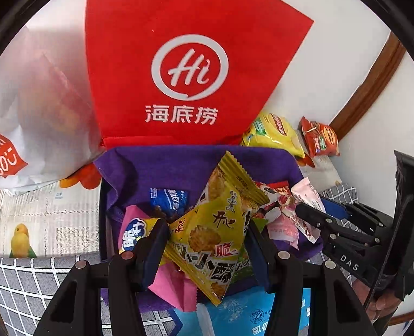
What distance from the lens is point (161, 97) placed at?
0.179m

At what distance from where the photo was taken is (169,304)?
0.386ft

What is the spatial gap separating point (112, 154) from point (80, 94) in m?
0.109

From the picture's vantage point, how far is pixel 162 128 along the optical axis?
0.718 feet

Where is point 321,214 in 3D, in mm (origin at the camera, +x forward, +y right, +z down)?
(139, 120, 46)

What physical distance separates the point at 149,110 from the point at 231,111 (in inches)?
4.25

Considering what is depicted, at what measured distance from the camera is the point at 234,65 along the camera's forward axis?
16.1 cm

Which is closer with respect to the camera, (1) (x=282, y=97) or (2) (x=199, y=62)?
(2) (x=199, y=62)

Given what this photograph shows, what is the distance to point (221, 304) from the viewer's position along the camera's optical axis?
4.58 inches

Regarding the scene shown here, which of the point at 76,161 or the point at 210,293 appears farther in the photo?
the point at 76,161

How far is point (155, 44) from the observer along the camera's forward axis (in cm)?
12.2

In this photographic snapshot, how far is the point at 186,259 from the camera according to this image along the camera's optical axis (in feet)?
0.297

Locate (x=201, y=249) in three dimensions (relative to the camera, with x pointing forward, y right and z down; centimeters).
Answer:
(8.7, -0.3, 4.6)

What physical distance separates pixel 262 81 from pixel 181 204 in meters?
0.191

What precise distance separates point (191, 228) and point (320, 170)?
17.43 inches

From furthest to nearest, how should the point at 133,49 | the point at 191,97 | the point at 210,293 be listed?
the point at 191,97 > the point at 133,49 > the point at 210,293

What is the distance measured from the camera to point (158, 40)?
0.392 feet

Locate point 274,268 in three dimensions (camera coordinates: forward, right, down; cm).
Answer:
(6.3, 3.2, 4.6)

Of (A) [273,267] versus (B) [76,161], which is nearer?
(A) [273,267]

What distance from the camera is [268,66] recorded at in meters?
0.163

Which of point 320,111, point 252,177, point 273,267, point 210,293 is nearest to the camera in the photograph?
point 273,267

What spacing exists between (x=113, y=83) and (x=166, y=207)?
0.527 feet

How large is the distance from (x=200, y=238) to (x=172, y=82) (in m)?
0.161
